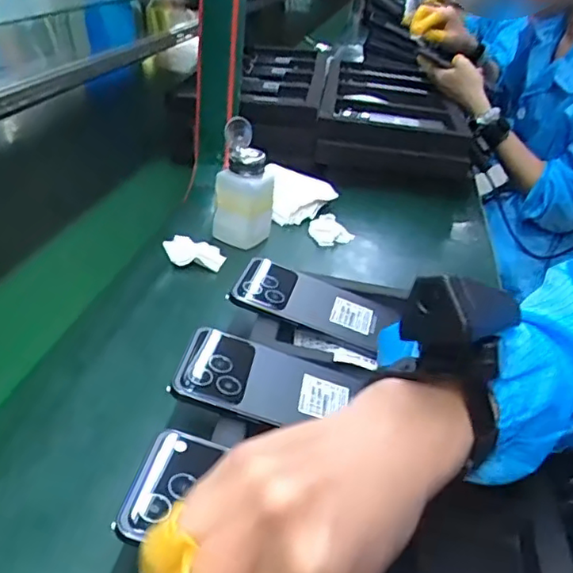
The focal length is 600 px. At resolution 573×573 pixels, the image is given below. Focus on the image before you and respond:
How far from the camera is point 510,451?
1.002 feet

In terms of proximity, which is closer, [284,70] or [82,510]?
[82,510]

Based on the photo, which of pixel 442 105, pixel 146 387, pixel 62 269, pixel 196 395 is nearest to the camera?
pixel 196 395

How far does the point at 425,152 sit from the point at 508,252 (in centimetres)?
29.7

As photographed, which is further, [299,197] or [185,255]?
[299,197]

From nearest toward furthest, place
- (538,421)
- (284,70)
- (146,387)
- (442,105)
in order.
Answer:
(538,421) < (146,387) < (442,105) < (284,70)

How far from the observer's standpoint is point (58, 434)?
411 mm

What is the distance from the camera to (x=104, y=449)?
15.79 inches

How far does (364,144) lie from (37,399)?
575 mm

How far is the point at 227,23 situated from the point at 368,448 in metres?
0.546

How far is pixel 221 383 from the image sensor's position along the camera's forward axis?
0.403 meters

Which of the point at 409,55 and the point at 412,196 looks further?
the point at 409,55

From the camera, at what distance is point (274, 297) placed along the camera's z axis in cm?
50.9

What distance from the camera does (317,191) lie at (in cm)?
82.3

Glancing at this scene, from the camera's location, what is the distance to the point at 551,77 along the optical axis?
0.933 meters

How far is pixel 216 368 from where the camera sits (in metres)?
0.418

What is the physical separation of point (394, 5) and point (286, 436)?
2.362 metres

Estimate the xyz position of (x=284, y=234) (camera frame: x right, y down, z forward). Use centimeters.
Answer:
(-0.3, -6.0, 70.4)

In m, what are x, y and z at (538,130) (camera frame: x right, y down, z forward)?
(0.395, -0.244, 0.942)

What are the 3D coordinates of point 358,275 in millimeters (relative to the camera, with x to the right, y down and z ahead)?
(79, -12, 657)

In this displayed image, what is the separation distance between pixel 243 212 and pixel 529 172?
24.86 inches

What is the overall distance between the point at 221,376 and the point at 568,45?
808 millimetres

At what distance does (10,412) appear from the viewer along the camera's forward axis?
1.413 feet
